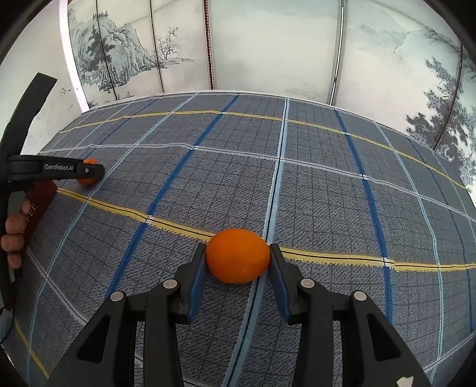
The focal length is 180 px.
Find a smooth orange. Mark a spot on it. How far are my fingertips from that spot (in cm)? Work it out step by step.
Where the fingertips would meet: pixel (237, 252), depth ≈ 12.9 cm
Smooth orange: pixel (237, 254), depth ≈ 9.7 cm
Forward = object depth - fingertip depth = 9.7 - 12.9 = -3.2 cm
Right of the fingertips ≈ 0.0 cm
Down from the fingertips ≈ -0.8 cm
Distance = √(forward² + right² + down²) = √((-3.2)² + 0.0² + (-0.8)²) = 3.3 cm
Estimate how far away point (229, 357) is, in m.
0.081
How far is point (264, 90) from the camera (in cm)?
62.3
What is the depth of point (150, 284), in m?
0.111
